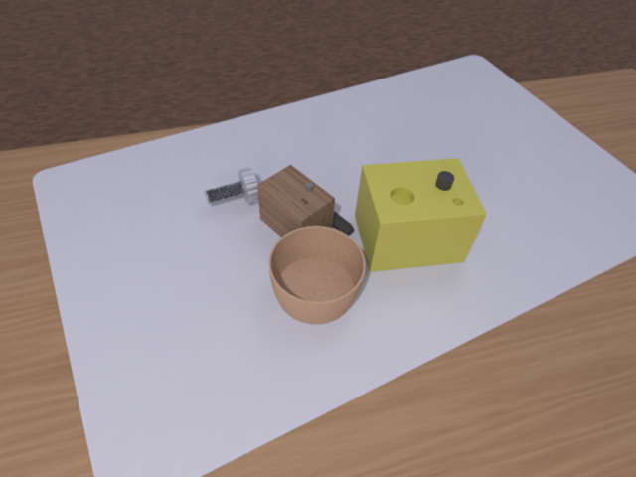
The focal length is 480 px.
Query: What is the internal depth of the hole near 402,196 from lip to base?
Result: 0.01 m
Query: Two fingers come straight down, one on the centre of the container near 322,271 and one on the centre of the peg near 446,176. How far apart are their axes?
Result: 0.14 m
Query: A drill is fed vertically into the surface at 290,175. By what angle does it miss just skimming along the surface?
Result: 90°
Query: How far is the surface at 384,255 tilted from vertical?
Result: 0°
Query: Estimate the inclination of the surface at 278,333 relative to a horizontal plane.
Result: 0°
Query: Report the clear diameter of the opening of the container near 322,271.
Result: 0.08 m
